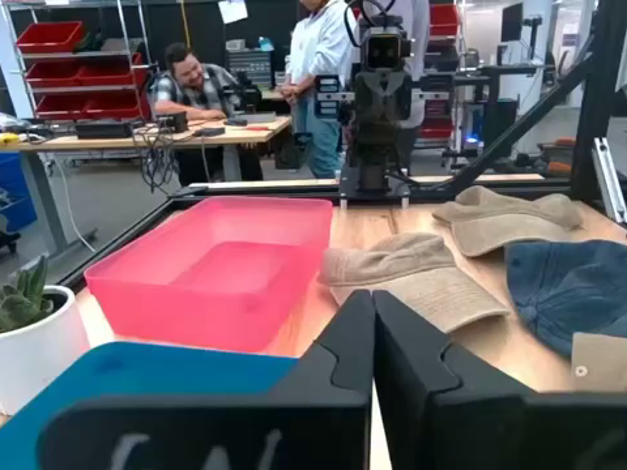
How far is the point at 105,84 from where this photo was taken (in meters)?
4.743

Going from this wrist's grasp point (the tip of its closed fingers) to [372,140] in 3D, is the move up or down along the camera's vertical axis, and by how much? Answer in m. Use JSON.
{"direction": "up", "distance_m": 0.177}

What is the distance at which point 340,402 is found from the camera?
36 millimetres

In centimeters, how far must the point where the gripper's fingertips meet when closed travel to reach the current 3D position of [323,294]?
37.4

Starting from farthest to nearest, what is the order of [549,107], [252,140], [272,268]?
[252,140] > [549,107] > [272,268]

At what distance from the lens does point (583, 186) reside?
0.703 m

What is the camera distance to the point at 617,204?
25.11 inches

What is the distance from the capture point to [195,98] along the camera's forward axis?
2595 mm

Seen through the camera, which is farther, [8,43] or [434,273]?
[8,43]

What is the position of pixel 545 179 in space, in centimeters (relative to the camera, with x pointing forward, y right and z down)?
(77.9, 44.0, -10.5)

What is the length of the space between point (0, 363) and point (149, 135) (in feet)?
6.583

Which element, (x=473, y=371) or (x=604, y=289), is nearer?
(x=473, y=371)

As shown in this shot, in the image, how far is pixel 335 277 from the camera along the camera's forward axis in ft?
1.485

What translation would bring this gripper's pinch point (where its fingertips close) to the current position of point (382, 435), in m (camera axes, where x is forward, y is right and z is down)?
(0.185, 0.033, 0.121)

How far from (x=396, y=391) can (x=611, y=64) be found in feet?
2.495

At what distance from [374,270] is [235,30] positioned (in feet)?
15.399

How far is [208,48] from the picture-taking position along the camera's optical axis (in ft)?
14.776

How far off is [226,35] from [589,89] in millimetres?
4502

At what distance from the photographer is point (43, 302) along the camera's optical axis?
14.12 inches

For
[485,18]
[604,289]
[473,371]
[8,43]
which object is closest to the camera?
[473,371]

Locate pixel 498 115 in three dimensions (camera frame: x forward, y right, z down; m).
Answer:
(3.761, 1.682, -1.086)

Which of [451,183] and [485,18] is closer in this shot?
[451,183]

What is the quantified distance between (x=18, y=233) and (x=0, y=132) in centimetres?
115.9

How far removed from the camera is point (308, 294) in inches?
18.97

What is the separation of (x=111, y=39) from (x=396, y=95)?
16.654 ft

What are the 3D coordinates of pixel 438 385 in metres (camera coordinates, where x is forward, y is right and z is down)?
(0.060, 0.018, 0.022)

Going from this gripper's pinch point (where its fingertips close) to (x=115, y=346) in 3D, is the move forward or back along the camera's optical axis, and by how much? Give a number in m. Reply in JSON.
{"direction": "forward", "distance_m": 0.170}
